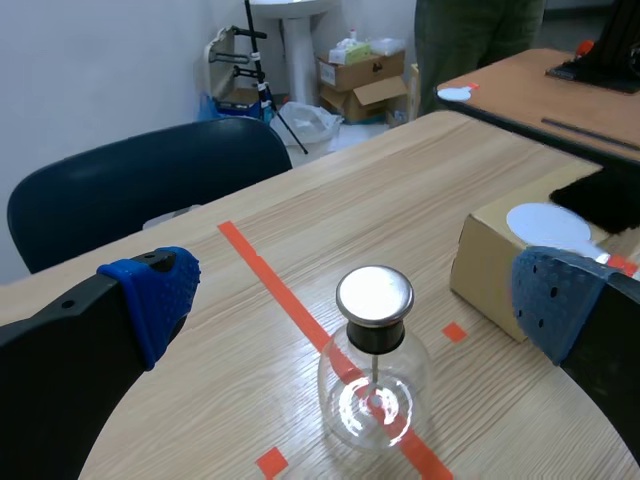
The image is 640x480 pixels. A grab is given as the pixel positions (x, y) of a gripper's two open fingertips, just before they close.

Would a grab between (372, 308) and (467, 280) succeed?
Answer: No

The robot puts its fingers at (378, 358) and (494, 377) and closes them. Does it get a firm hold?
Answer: No

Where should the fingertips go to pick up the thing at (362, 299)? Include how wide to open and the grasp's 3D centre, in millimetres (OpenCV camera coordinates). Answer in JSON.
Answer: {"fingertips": [[322, 317], [425, 323]], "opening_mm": 70, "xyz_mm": [34, 50, 269]}

